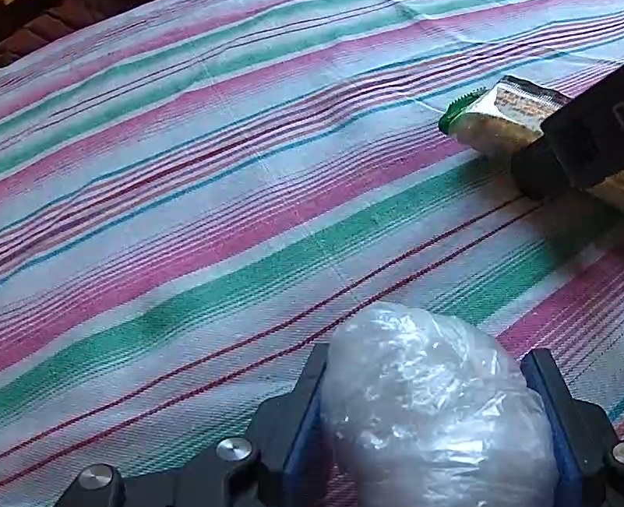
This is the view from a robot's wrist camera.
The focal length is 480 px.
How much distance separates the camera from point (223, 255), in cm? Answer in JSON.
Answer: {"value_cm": 15.8}
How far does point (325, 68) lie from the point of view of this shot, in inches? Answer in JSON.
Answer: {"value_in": 9.0}
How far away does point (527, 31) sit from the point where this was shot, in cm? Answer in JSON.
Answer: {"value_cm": 24.5}
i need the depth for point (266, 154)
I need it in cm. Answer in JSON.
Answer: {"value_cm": 19.0}
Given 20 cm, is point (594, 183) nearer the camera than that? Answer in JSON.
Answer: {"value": true}
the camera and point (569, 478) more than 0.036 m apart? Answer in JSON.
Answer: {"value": true}
